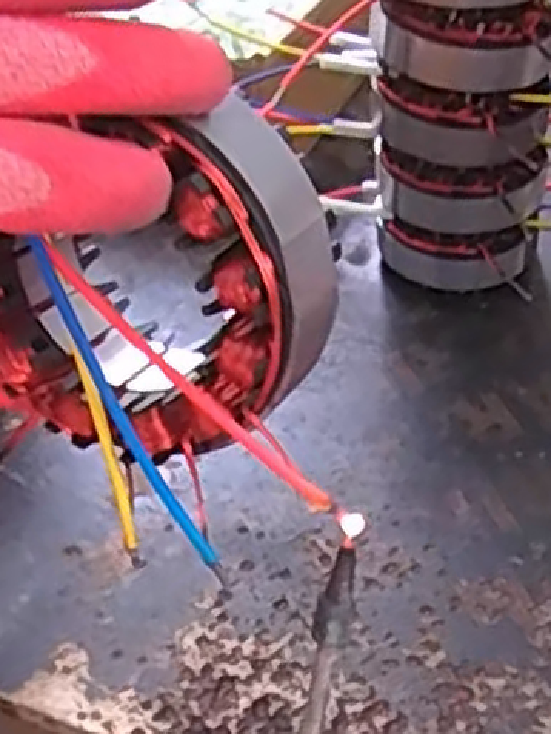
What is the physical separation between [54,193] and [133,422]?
0.068 meters

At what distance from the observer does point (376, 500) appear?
47.5 centimetres

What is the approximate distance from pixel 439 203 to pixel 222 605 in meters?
0.224

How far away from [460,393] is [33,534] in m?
0.208

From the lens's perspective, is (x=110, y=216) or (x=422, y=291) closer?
(x=110, y=216)

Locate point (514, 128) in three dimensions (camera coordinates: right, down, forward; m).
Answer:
(0.113, -0.112, 0.494)

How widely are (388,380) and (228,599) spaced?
0.464 ft

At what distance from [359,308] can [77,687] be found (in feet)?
0.796

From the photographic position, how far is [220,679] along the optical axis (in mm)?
424

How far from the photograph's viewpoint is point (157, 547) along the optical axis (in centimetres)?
46.9

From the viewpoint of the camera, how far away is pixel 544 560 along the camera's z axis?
445 millimetres

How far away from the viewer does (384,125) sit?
0.520m

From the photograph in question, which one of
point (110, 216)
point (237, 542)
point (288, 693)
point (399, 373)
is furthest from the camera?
point (399, 373)

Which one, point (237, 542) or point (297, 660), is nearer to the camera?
point (297, 660)

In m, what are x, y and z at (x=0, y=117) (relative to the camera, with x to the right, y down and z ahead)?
(-0.049, -0.045, 0.202)

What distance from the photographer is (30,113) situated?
0.666ft

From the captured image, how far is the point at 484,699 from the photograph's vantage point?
1.328 ft

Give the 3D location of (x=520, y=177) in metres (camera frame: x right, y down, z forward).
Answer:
(0.120, -0.092, 0.511)

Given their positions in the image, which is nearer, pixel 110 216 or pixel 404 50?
pixel 110 216

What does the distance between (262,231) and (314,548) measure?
26.8cm

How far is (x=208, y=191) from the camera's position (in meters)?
0.213

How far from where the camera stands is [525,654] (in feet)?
1.368

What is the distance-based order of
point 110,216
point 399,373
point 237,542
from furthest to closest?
point 399,373 → point 237,542 → point 110,216
